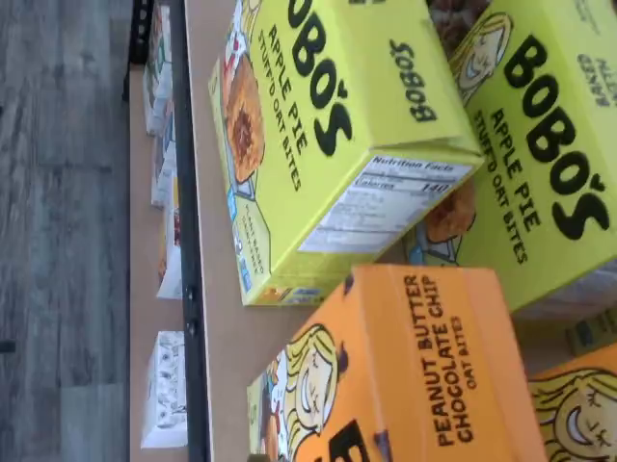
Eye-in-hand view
pixel [420, 247]–pixel [299, 45] distance (centimetres): 14.8
sensor-to-pixel [346, 438] distance (centimetres): 16.4
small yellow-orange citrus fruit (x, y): small yellow-orange citrus fruit not visible
orange box pixel: [424, 376]
